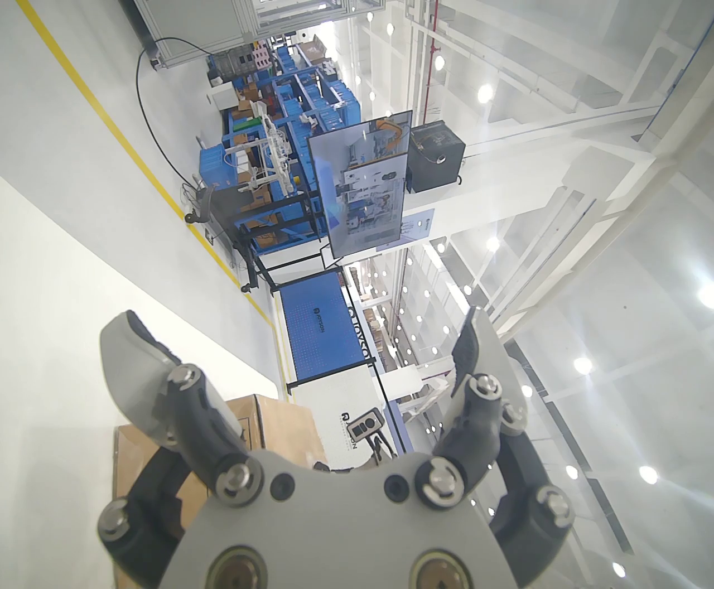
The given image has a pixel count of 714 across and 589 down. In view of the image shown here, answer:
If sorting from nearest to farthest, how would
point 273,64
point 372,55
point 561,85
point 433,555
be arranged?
point 433,555 < point 561,85 < point 273,64 < point 372,55

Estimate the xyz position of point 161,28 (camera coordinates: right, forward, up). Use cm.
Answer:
(-138.6, 184.4, 209.2)

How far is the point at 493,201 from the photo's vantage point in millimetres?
3571

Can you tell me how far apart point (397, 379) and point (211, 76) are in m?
6.60

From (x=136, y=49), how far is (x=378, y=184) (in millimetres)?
2174

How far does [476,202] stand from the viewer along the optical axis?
3.54 metres

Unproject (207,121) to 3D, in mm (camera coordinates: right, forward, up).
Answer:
(-1691, 3254, 2247)

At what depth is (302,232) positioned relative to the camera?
3.23m

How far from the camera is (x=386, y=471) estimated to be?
0.202 ft

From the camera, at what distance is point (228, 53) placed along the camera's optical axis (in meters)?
3.90

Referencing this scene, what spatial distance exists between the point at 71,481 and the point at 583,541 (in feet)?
23.43

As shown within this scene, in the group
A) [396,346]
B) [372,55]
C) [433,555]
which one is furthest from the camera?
[396,346]

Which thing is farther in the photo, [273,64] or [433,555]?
[273,64]

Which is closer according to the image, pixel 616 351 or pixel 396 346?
pixel 616 351

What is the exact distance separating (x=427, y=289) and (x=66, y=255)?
6434mm

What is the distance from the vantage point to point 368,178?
2.30 meters

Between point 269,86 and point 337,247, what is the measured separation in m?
3.25

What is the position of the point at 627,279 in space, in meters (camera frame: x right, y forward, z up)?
(4.161, 3.600, 0.287)

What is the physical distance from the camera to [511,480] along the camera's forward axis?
7.1cm

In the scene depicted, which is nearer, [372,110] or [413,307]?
[372,110]

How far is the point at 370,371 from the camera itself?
324.5 centimetres

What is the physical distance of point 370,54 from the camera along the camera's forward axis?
5.07 meters

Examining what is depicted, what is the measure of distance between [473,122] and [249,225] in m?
3.94
